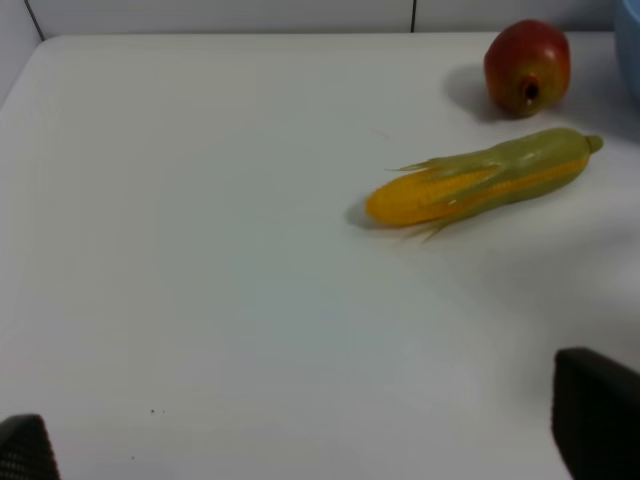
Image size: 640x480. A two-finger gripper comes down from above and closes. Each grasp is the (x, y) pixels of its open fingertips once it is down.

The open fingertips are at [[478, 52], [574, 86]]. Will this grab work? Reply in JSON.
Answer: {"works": true}

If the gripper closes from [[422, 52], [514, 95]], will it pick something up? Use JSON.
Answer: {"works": false, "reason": "misses"}

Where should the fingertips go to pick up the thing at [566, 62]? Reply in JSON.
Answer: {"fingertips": [[482, 74], [573, 63]]}

